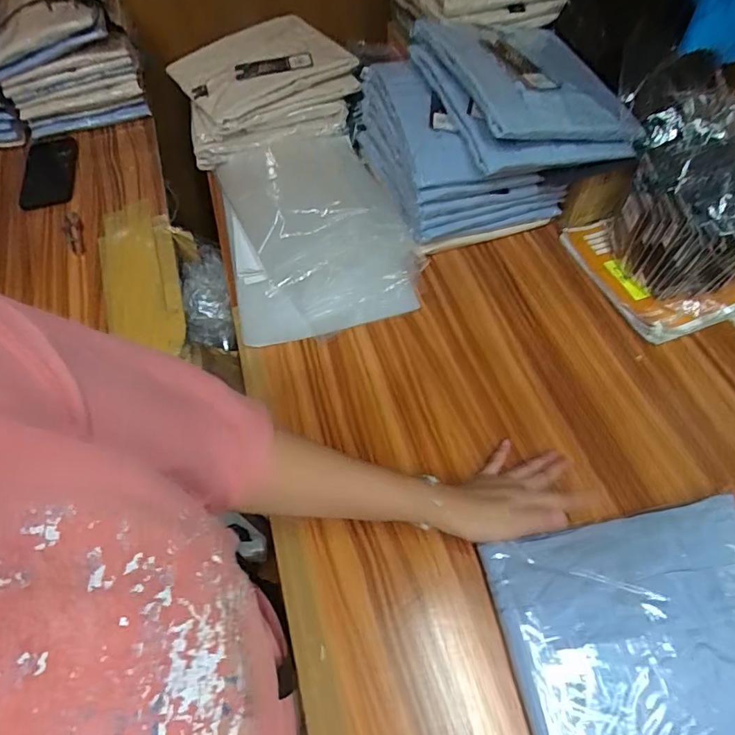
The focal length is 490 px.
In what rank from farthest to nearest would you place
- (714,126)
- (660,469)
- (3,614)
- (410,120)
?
(410,120)
(660,469)
(714,126)
(3,614)

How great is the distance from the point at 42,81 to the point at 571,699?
113.3 cm

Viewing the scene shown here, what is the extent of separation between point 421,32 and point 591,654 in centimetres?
74.6

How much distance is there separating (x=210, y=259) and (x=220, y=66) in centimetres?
34.8

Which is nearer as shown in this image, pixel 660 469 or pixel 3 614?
pixel 3 614

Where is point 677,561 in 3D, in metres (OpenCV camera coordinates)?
(0.270, 0.169, 0.421)

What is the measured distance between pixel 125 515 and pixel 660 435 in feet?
1.859

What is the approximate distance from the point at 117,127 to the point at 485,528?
94.5cm

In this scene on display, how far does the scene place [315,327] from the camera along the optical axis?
2.141 feet

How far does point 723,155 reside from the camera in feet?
1.499

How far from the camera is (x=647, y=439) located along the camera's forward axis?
56.3cm

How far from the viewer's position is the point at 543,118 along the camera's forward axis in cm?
56.0

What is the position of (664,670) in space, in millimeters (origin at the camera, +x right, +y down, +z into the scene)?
(234, 239, 382)

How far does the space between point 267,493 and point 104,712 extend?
0.205 meters

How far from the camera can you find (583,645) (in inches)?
15.73

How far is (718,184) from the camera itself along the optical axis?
0.478 metres

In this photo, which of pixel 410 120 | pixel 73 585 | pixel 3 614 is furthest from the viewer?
pixel 410 120

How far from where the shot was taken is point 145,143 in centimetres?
90.4

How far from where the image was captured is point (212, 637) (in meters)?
0.220

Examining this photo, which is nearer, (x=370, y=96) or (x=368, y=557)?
(x=368, y=557)

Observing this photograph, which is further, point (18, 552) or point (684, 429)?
point (684, 429)

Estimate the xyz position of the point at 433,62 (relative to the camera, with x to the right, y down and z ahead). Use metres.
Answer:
(0.087, -0.401, 0.635)

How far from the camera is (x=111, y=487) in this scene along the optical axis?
210 mm
